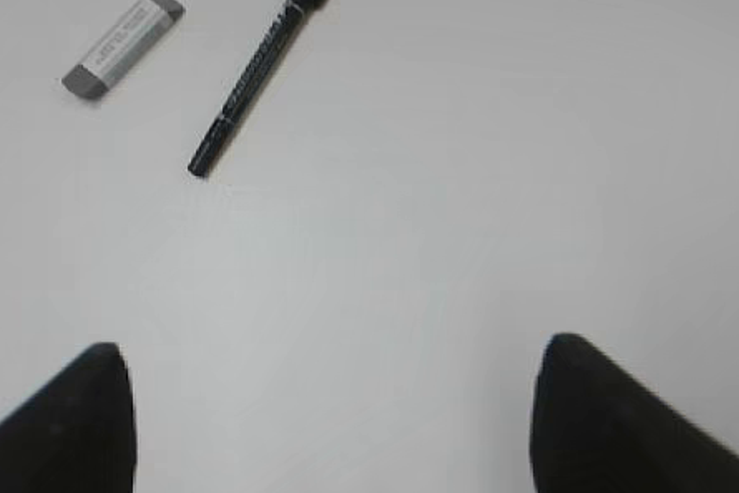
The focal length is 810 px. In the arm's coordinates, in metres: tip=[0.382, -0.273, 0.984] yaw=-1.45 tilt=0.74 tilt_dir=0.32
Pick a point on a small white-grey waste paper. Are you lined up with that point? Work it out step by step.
Small white-grey waste paper: at (143, 24)
Spot straight below the gripper: (420, 448)
Gap right in the image ≈ -0.117 m
Gap up in the image ≈ 0.190 m
Image right, in the arm's axes = (cos(yaw), sin(yaw)) = (cos(-1.45), sin(-1.45)) = (0.121, -0.993)
Image up, in the arm's axes = (-sin(yaw), cos(yaw)) = (0.993, 0.121)
Move = gap right * image right + gap up * image up = -0.117 * (0.121, -0.993) + 0.190 * (0.993, 0.121) = (0.175, 0.139) m
New position = tip + move = (0.382, -0.273) + (0.175, 0.139) = (0.557, -0.134) m
Distance to move = sqrt(0.175^2 + 0.139^2) = 0.223 m
Lined up (within 0.02 m)? 0.223 >= 0.02, so no
